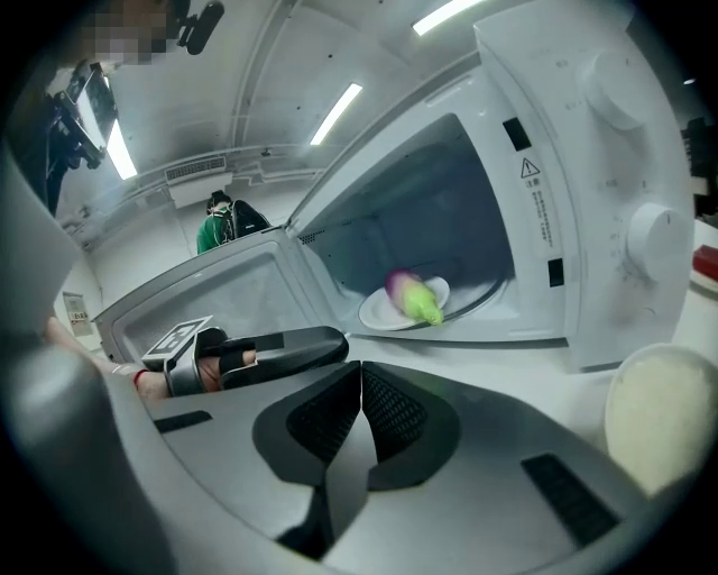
the point at (240, 176) camera depth: 2.281 metres
the vegetable at pixel (412, 295) z distance from camera: 0.139 metres
extra depth of the point at (278, 201) over the point at (433, 414): 2.896 metres
3D dist the point at (240, 176) to the vegetable at pixel (412, 295): 3.455 metres
foreground pick, the point at (229, 147) vs the point at (261, 357): the point at (261, 357)
sensor-to-point at (470, 157) distance: 0.219 metres
the point at (490, 245) range from camera: 0.290 metres
